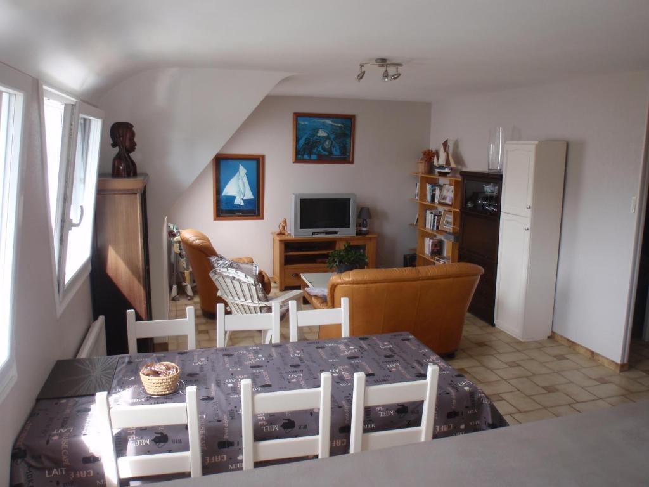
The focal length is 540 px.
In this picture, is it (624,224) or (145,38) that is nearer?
(145,38)

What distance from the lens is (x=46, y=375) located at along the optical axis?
2.39 metres

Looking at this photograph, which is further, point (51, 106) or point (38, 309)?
point (51, 106)

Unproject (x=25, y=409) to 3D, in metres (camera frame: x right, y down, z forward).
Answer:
(-1.13, 0.63, 2.04)

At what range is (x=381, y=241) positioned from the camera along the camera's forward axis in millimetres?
7562

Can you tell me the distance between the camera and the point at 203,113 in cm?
448

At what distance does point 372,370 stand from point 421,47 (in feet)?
6.13

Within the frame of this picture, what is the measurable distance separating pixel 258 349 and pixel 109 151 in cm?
227

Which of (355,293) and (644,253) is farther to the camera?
(644,253)

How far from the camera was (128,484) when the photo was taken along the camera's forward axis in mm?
2037

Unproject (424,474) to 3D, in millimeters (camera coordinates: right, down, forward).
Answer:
(158, 363, 853)

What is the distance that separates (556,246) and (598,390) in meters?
1.43

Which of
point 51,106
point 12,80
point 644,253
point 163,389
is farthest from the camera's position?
point 644,253

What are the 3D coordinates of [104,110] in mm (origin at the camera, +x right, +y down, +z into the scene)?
(-1688, -1018, 4152)

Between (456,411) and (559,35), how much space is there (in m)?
1.92

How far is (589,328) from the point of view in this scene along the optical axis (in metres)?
4.79

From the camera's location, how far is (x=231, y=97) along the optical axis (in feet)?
14.7

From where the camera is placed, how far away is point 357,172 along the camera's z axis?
730cm

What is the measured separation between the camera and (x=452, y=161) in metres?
6.71

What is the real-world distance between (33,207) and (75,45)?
683 mm

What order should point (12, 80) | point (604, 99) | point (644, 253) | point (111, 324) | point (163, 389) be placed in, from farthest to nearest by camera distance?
point (644, 253), point (604, 99), point (111, 324), point (163, 389), point (12, 80)

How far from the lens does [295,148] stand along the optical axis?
6.98 meters

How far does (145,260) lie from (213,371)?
161 centimetres
